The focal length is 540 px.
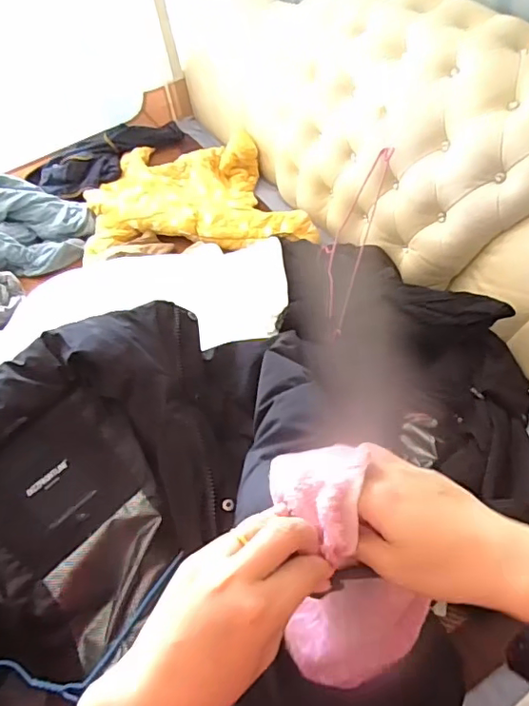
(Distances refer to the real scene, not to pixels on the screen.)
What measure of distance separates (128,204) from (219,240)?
0.28 meters

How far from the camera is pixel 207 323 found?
1.03 metres

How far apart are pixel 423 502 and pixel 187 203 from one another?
4.038 feet

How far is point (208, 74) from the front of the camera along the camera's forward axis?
162.0cm

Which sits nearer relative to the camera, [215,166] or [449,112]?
[449,112]

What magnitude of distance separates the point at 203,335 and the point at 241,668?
2.537 feet

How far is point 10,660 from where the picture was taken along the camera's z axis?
0.52 metres

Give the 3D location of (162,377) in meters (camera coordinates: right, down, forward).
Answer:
(-0.114, 0.027, 0.604)

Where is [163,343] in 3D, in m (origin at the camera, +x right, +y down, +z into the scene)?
(-0.119, -0.011, 0.633)

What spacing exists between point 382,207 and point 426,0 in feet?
1.36

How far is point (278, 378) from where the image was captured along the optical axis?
0.57 metres

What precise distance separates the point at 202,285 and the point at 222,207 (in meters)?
0.39

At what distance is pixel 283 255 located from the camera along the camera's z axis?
1.17 metres

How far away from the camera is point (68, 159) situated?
4.987 feet

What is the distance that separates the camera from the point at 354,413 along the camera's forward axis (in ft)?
3.23

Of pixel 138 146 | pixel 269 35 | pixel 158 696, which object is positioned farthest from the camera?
pixel 138 146

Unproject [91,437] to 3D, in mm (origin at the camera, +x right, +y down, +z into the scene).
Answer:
(-195, 95, 608)

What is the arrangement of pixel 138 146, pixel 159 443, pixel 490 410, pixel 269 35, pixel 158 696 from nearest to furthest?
pixel 158 696 → pixel 159 443 → pixel 490 410 → pixel 269 35 → pixel 138 146

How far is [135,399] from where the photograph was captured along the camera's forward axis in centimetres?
58.9

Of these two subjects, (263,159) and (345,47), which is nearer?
(345,47)

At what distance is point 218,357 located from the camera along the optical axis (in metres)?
0.71

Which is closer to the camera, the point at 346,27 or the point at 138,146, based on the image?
the point at 346,27

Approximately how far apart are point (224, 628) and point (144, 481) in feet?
1.17
